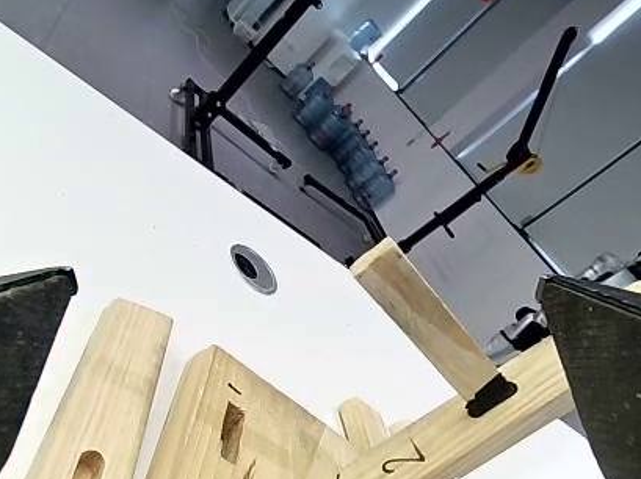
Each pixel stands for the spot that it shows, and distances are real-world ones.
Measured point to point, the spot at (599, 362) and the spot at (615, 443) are 1.3 cm apart.
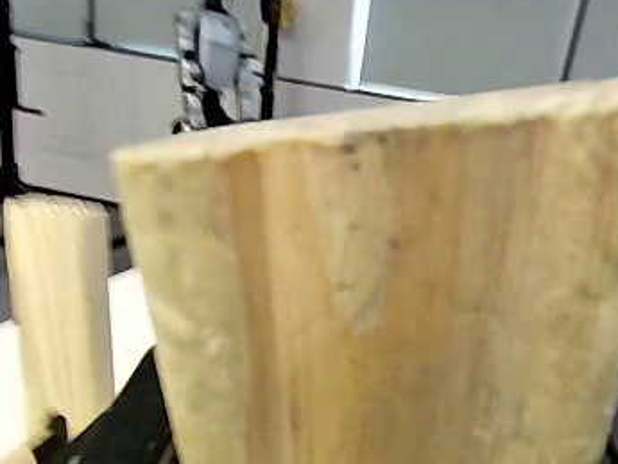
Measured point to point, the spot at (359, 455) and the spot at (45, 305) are 26.0 cm apart.
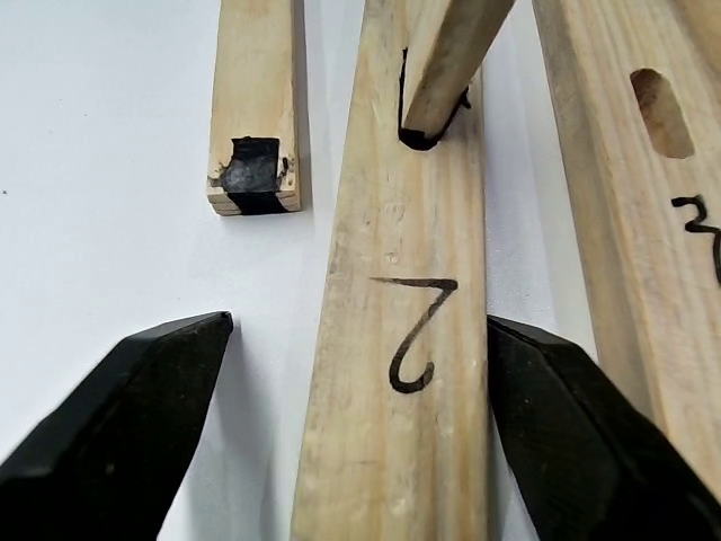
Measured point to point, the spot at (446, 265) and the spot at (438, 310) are 1.3 cm apart.
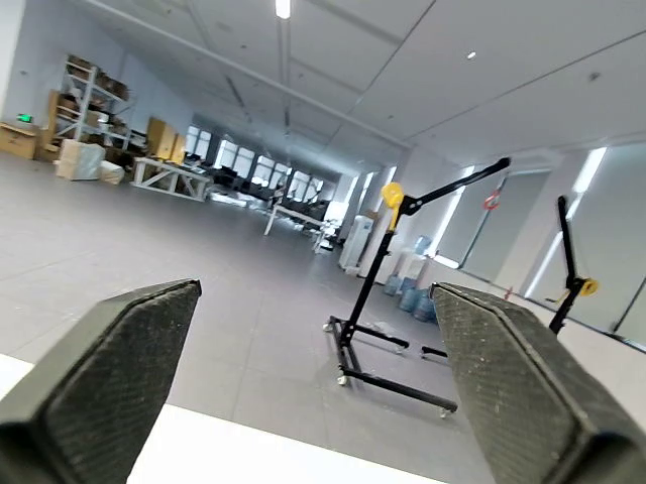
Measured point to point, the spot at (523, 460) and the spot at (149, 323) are 8.7 cm apart.
